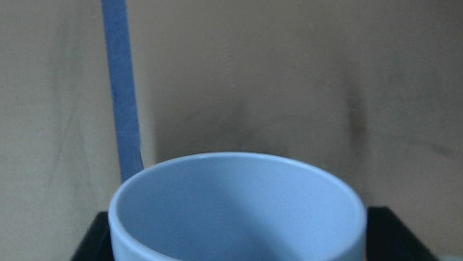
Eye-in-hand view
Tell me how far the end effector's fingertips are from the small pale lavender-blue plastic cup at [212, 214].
1.6cm
